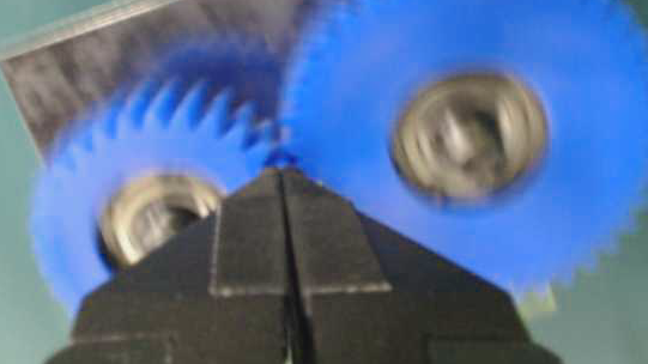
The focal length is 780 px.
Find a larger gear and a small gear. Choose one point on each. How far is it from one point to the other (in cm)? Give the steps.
Larger gear: at (468, 128), depth: about 16.7 cm
Small gear: at (151, 200), depth: about 17.4 cm
Offset across the image: about 7.1 cm
Depth offset = 17.4 - 16.7 = 0.7 cm
Distance = sqrt(offset across the image^2 + depth offset^2) = sqrt(7.1^2 + 0.7^2) = 7.1 cm
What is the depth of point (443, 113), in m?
0.167
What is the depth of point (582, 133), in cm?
16.6
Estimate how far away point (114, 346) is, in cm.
8.5
